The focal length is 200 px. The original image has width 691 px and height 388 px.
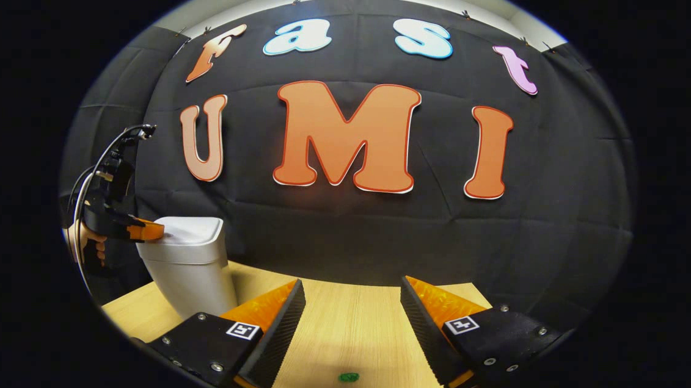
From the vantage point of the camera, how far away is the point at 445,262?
49.5cm

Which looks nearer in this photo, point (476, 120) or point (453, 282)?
point (476, 120)

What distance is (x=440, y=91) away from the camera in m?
0.385

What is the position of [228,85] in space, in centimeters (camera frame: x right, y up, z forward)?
(-35.4, 37.6, 43.1)

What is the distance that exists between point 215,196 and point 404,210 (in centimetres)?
54.8

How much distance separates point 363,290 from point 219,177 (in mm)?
574

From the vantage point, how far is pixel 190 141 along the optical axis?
44.3 centimetres

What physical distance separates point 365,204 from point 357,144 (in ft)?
0.534

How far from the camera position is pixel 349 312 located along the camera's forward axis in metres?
0.424

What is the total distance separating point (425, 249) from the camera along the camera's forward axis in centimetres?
49.1

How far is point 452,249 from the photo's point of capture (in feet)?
1.585

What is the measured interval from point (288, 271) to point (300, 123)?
1.634 ft

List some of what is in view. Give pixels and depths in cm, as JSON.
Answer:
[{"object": "wooden desktop", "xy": [350, 343], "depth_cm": 30.8}, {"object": "white bin", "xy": [188, 269], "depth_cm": 26.1}]

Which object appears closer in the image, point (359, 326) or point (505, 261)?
point (359, 326)

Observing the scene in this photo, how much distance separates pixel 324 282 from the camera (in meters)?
0.556

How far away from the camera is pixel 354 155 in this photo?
44.1 centimetres

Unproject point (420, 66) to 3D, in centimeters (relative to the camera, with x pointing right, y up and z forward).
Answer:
(18.9, 36.6, 37.4)
